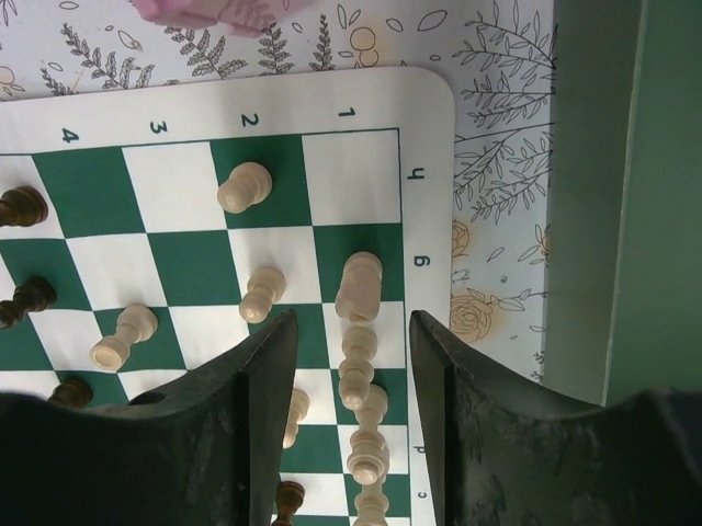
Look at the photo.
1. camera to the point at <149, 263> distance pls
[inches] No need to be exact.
8
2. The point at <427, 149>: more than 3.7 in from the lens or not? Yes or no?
Yes.
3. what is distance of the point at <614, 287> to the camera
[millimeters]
119
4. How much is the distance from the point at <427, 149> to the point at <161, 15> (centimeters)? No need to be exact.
10
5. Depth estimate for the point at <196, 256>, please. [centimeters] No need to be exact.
19
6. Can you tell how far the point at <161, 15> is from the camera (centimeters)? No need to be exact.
9
